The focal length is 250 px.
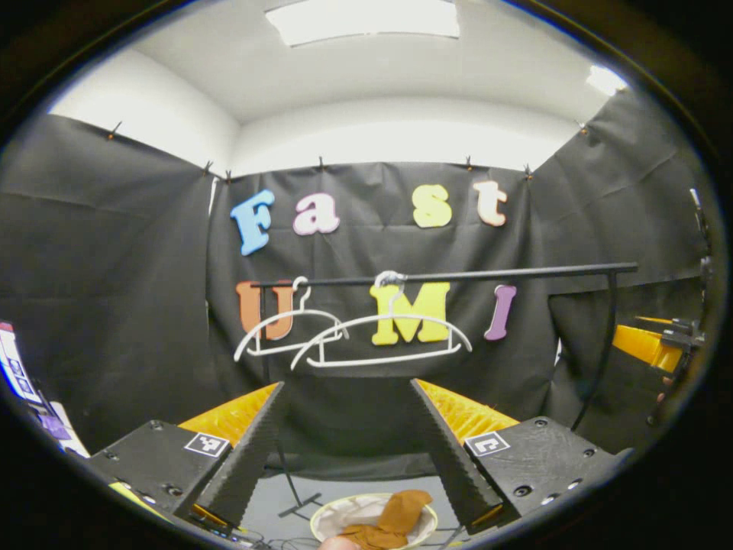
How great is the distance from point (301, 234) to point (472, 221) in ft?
2.540

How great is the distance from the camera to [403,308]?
39.69 inches

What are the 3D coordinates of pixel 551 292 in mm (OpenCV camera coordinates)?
(822, 80, 861)

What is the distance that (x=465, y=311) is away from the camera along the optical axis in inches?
38.35

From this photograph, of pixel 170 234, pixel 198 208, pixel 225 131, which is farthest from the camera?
pixel 225 131

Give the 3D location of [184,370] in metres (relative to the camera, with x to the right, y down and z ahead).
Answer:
(-0.808, 0.482, 0.794)

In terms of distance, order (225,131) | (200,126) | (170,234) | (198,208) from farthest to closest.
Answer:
(225,131), (200,126), (198,208), (170,234)

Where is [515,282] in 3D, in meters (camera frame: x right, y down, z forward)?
(0.663, 0.033, 0.952)

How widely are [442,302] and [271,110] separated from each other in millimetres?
2696

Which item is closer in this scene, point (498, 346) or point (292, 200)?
point (498, 346)

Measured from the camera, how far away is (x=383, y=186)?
1106 mm

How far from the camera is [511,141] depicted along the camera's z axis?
141.9 centimetres

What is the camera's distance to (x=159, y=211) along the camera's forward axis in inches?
31.78

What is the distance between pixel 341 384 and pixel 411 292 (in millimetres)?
536

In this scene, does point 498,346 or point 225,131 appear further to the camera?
point 225,131

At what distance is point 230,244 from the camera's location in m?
1.112

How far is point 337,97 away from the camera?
1.835 metres

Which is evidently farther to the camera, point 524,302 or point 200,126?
point 200,126

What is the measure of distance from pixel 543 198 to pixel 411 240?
693mm

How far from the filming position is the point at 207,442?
0.202 feet

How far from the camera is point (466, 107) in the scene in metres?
1.541

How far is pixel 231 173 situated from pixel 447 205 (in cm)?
123.4

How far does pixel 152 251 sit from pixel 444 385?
1.444 meters
